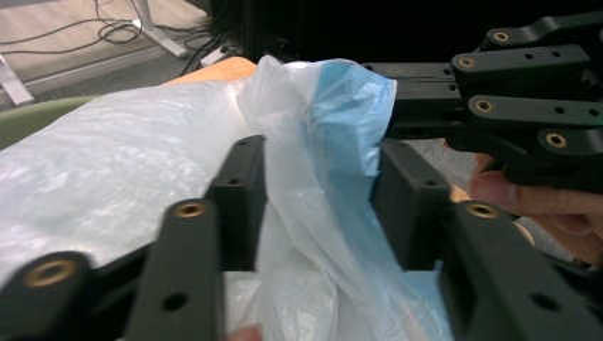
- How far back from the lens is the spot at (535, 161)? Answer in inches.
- approx. 3.8 in
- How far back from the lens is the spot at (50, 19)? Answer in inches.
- approx. 70.7 in
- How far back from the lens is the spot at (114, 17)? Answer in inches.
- approx. 72.8 in
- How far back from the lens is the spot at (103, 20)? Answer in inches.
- approx. 72.3 in
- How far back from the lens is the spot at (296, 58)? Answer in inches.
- approx. 66.5 in
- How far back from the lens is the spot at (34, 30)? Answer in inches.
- approx. 66.6 in
